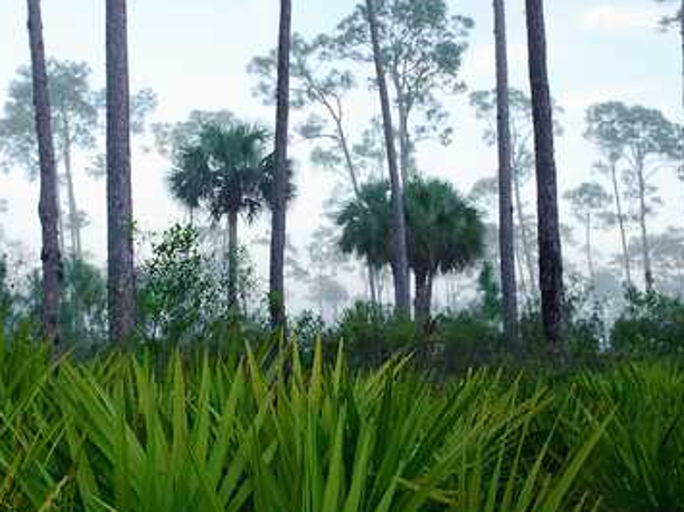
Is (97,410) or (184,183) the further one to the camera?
(184,183)

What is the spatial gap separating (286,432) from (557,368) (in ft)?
29.0

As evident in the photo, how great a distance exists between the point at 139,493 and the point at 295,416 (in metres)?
0.33

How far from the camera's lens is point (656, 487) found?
2.73 metres

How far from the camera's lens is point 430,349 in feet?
41.0

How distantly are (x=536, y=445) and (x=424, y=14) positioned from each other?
34.8 m

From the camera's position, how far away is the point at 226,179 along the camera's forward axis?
26562 millimetres

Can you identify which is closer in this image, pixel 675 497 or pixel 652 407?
pixel 675 497

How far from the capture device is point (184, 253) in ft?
33.1

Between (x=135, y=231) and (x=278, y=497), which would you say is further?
(x=135, y=231)

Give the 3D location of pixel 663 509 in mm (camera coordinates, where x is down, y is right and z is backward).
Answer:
(851, 1082, -2697)

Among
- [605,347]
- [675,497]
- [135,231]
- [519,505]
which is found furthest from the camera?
[605,347]

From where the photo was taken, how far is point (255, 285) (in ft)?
72.7

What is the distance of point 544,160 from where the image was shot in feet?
41.0

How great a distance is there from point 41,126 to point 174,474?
1407 cm

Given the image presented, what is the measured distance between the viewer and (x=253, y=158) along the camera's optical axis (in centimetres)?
2666

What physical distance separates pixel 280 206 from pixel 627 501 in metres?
15.7

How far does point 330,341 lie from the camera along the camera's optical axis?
15326 mm

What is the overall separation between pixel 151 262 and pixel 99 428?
812 cm

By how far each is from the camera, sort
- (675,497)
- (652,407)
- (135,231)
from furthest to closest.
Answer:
(135,231), (652,407), (675,497)

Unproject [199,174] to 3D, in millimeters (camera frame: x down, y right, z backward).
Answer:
(-2738, -4759, -26432)

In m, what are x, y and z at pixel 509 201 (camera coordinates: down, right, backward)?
(-1.37, 4.17, -19.73)

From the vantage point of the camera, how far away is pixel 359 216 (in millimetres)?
26018
